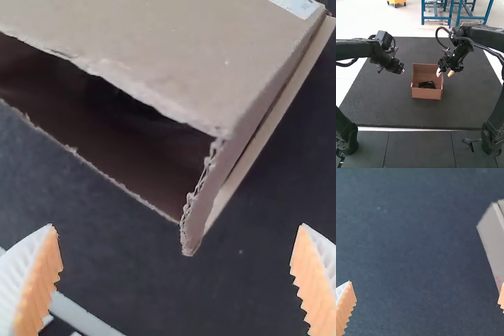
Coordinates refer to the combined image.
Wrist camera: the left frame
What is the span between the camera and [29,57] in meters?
0.241

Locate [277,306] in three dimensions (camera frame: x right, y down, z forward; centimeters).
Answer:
(8.5, 10.7, 27.1)

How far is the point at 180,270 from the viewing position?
0.290 metres

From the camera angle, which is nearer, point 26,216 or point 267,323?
point 267,323

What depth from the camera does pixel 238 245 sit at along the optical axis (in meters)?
0.272

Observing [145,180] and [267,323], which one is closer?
[145,180]

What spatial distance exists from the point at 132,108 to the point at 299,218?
0.446 feet

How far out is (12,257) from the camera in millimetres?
111

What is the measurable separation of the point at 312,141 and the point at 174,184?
9.7 centimetres

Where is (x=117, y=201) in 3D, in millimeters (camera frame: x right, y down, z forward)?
(-38, 25, 295)

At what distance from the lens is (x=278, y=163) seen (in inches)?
9.88

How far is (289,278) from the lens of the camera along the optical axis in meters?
0.264

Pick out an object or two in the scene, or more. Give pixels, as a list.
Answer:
- box (173, 84)

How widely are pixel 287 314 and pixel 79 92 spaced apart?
229 millimetres

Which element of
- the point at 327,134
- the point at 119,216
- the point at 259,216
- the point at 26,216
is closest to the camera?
the point at 327,134

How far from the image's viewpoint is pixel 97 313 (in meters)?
0.327

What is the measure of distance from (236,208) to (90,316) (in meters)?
0.178

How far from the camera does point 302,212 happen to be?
0.252 meters
